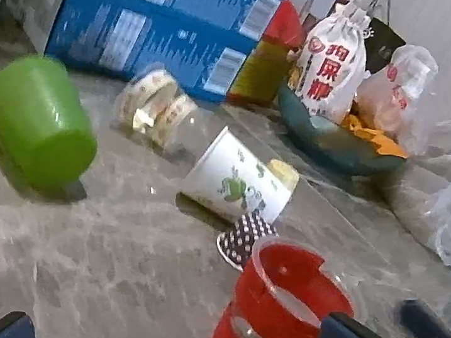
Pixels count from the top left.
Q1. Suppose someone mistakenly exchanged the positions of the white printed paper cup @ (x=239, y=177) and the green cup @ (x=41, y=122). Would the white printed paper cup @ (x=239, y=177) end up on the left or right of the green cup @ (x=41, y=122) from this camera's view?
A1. left

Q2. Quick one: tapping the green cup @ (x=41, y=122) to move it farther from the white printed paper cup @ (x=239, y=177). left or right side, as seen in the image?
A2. right

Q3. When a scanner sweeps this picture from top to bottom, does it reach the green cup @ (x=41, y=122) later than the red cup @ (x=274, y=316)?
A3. no

